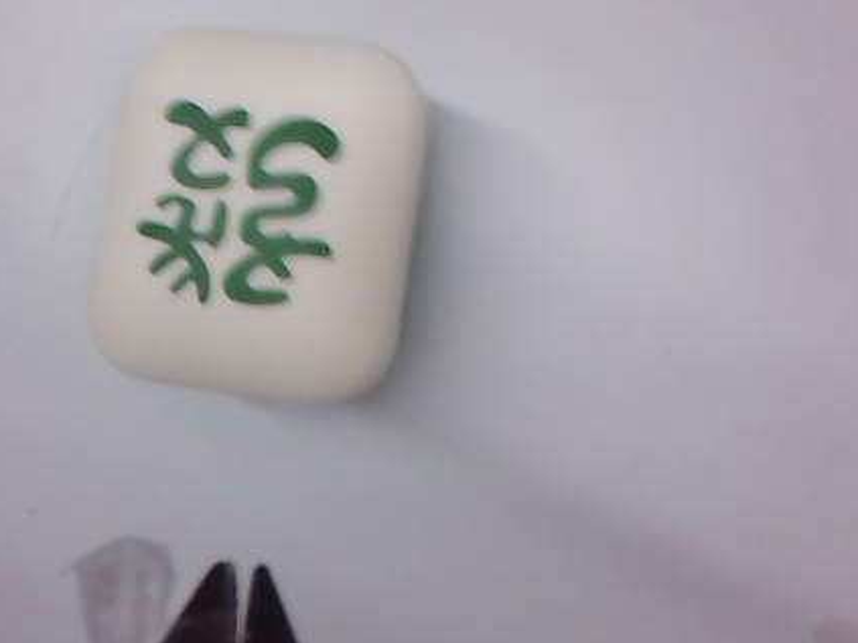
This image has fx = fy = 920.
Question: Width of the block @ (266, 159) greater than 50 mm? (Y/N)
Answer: Y

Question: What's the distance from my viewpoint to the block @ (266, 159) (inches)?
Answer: The depth is 9.7 in.

